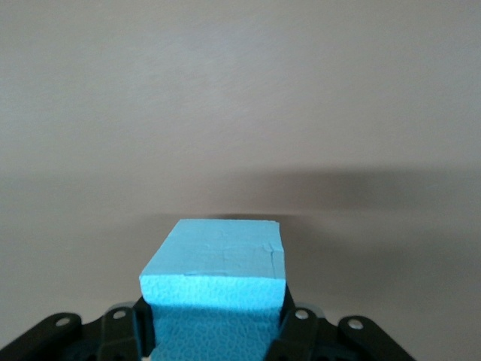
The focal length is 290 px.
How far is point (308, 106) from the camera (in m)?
0.204
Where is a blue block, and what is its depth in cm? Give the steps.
Pixel: (213, 283)
Opposite edges: (141, 290), (284, 290)
Apparent span = 284 - 141 = 143 px
True span ≈ 6.0 cm
Depth = focal length · true span / apparent span = 290 · 6.0 / 143 = 12.2 cm
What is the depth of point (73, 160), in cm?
23.6
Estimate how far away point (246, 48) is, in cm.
20.3
